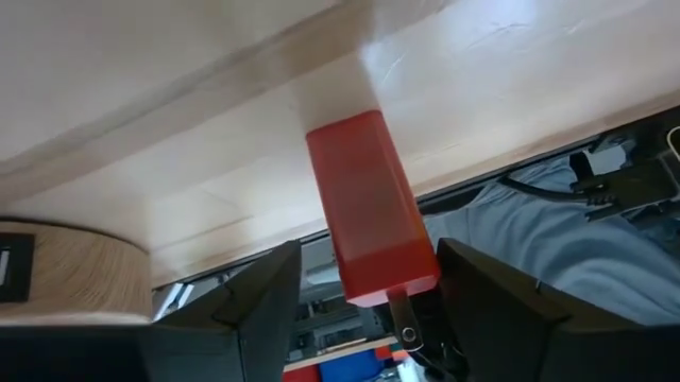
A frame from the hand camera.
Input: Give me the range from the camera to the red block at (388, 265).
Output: 9 cm
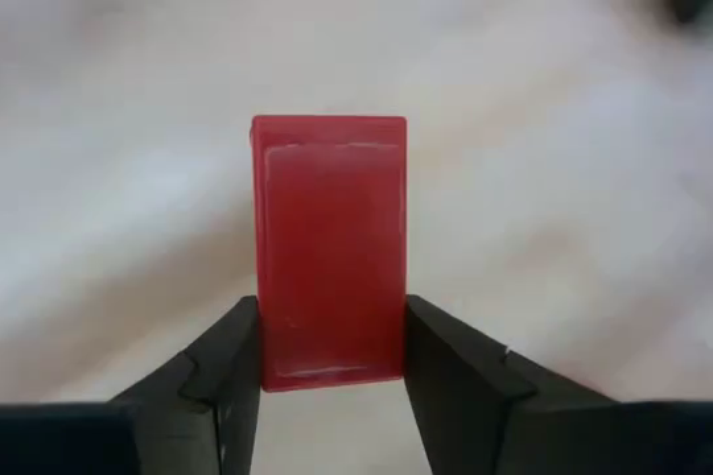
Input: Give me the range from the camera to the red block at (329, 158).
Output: 9 cm
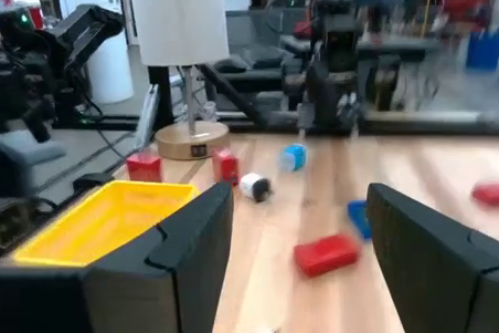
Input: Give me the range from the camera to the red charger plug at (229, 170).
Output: 54 cm
